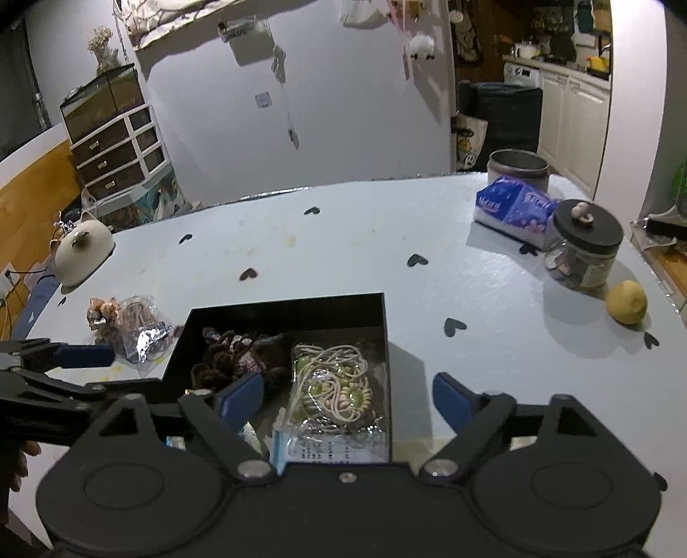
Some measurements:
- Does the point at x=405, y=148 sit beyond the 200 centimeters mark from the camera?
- No
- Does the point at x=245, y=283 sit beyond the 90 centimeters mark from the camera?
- No
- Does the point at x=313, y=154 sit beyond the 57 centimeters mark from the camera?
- Yes
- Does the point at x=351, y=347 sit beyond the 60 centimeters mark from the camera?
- No
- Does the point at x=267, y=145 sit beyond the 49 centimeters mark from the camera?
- Yes
